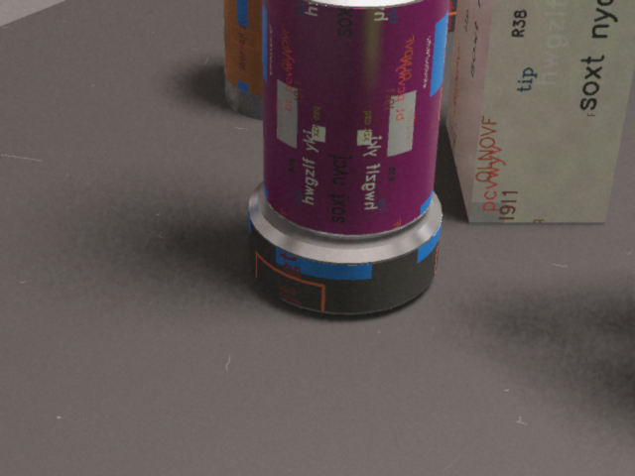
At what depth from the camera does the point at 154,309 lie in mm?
518

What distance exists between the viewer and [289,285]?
20.15 inches

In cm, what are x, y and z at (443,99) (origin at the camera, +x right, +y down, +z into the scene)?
(7.1, -7.8, 68.2)

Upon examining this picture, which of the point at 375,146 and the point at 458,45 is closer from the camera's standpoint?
the point at 375,146

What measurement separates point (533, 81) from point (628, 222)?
0.094m

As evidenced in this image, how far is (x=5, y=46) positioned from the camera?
728mm

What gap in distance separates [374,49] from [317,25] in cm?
2.3

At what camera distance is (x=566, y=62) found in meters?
0.531

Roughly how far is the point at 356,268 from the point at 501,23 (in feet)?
0.407

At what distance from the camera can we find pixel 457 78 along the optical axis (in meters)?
0.614

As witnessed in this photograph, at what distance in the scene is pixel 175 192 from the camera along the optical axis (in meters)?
0.596

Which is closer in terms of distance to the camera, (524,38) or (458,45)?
(524,38)

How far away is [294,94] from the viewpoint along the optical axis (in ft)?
1.543

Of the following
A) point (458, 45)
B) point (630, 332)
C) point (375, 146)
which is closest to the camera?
point (375, 146)

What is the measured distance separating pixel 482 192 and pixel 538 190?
1.03 inches

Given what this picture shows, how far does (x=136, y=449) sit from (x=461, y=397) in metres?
0.128

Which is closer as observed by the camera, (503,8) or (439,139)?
(503,8)

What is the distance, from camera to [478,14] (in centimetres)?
55.1

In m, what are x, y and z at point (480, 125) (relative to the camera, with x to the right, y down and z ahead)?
(0.074, -0.051, 0.548)

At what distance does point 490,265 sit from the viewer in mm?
550

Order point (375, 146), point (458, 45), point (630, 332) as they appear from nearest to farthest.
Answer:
point (375, 146) → point (630, 332) → point (458, 45)

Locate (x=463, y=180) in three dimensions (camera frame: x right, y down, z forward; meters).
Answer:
(0.072, -0.028, 0.595)

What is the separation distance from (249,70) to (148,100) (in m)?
0.067
